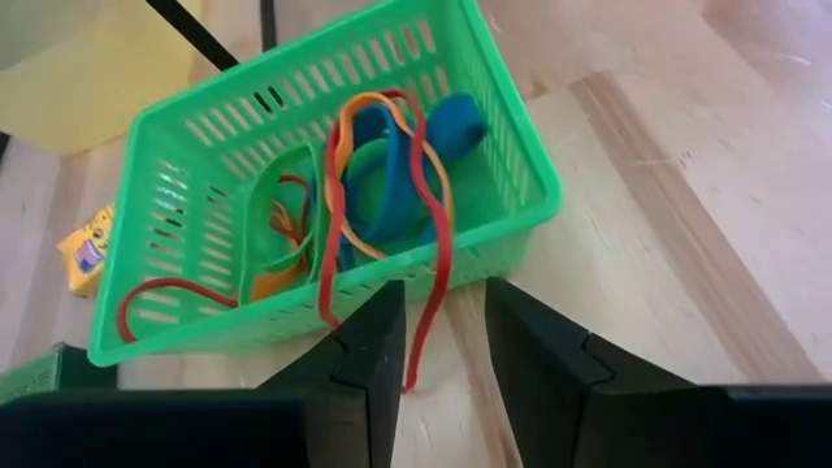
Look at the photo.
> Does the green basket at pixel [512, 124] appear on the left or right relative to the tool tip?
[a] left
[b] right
[b]
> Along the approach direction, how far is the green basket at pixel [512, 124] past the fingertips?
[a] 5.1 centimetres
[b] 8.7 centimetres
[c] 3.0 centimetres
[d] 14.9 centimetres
[c]
